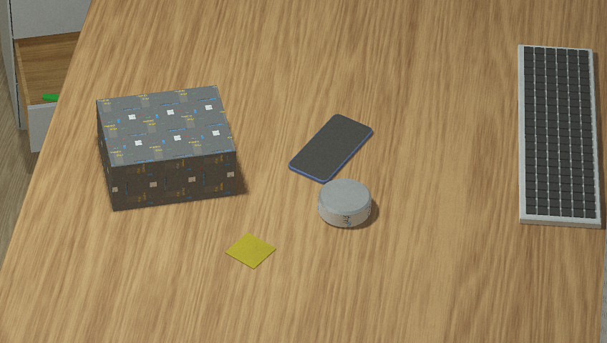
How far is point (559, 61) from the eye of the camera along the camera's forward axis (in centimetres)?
374.5

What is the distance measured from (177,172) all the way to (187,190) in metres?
0.045

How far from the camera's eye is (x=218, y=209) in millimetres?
3479

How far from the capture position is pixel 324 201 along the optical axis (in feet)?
11.318

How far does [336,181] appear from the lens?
3.483 meters

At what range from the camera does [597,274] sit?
11.147 ft

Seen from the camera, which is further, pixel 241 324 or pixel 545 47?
pixel 545 47

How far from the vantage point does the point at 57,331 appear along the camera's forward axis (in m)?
3.278

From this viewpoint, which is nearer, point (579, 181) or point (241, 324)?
point (241, 324)

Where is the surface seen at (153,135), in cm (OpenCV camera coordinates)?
(-23.8, -5.7, 345.6)

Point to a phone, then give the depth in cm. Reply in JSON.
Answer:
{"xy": [330, 148], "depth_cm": 357.9}

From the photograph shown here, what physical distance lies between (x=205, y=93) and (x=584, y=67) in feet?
2.212

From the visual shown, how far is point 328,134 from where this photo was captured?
11.824ft

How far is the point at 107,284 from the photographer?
3351 millimetres

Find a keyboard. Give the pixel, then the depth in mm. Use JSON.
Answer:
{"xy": [557, 137], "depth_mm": 3607}

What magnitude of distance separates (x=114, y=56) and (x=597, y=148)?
2.758ft

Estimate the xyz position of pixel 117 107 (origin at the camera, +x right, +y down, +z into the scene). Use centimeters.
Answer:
(-30.0, -10.3, 350.2)

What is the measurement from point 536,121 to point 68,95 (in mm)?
788

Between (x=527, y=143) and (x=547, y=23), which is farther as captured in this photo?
(x=547, y=23)
